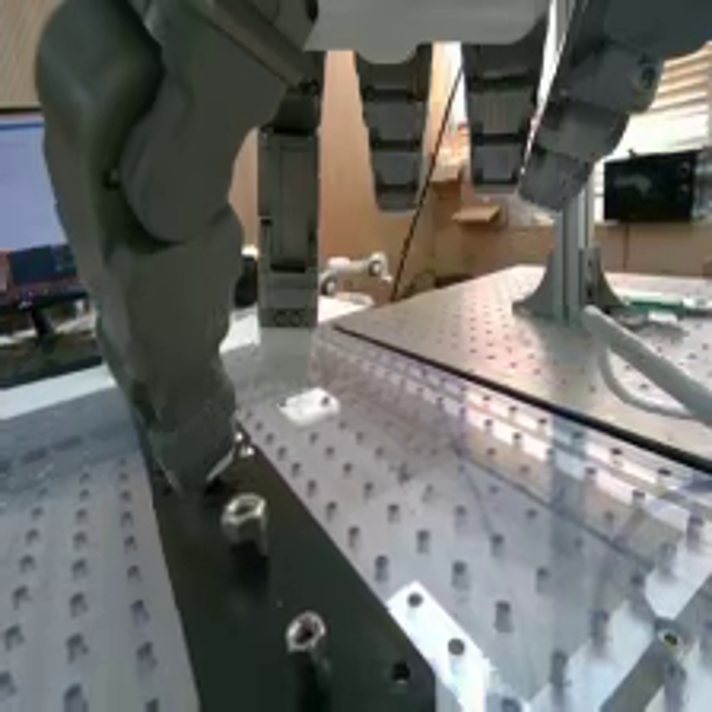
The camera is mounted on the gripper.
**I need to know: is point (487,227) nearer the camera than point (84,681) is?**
No.

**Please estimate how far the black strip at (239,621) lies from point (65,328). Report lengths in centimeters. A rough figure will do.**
117 cm.

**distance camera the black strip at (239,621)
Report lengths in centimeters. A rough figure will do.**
17 cm.

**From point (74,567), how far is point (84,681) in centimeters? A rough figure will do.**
7 cm.

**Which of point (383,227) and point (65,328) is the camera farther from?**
Point (383,227).

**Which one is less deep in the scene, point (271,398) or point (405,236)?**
Point (271,398).

